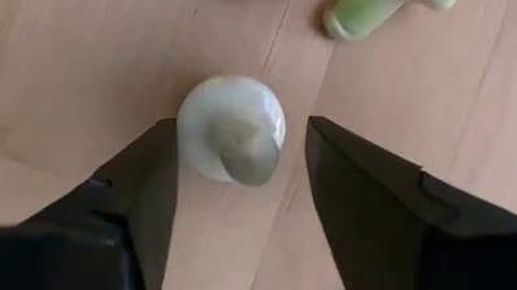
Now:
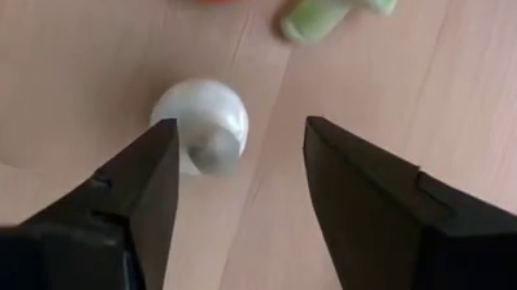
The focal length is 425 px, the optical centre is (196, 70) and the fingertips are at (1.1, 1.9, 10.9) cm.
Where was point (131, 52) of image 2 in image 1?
[158, 46]
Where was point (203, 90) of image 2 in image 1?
[236, 87]
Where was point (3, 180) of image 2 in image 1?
[16, 178]
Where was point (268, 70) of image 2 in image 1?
[307, 68]
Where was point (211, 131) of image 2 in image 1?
[244, 132]
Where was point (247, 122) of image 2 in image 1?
[284, 124]
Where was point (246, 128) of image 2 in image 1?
[282, 130]
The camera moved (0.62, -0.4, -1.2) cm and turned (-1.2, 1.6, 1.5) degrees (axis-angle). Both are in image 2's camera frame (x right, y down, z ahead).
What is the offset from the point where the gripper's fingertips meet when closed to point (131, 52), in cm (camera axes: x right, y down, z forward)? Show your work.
Same point in image 1: (158, 46)
Lens distortion: small
With the camera's turn undone = (158, 46) rotated by (1.2, -1.6, -1.5) degrees = (145, 38)
Parallax in x = 145 - 131 = 14 px
Pixels from centre = 145 - 196 = -51 px
Depth = (focal length × move right - pixels from centre × move ahead) / parallax = (425 × 0.62 - (-51) × (-1.2)) / 14 = (263.5 - 61.2) / 14 = 202.3 / 14 = 14.5 cm
Right of the camera = (x - centre x) × depth / focal length = (131 - 196) × 14.5 / 425 = -2.2 cm
Down from the camera = (y - centre y) × depth / focal length = (52 - 70) × 14.5 / 425 = -0.6 cm
Offset = (right, down, depth) - fingertips = (-2.2, -0.6, 14.5) - (1.1, 1.9, 10.9) = (-3.3, -2.5, 3.6) cm
If I closed now, would that point be between the fingertips? no
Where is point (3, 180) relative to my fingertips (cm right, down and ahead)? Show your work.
Same point in image 1: (16, 178)
Lens distortion: small
With the camera's turn undone = (16, 178) rotated by (1.2, -1.6, -1.5) degrees = (6, 175)
Parallax in y = 175 - 180 = -5 px, too small to triangulate
Depth ≈ 14.1 cm
Right of the camera = (x - centre x) × depth / focal length = (3 - 196) × 14.1 / 425 = -6.4 cm
Down from the camera = (y - centre y) × depth / focal length = (180 - 70) × 14.1 / 425 = 3.6 cm
Offset = (right, down, depth) - fingertips = (-6.4, 3.6, 14.1) - (1.1, 1.9, 10.9) = (-7.5, 1.7, 3.2) cm
If I closed now, would that point be between the fingertips? no
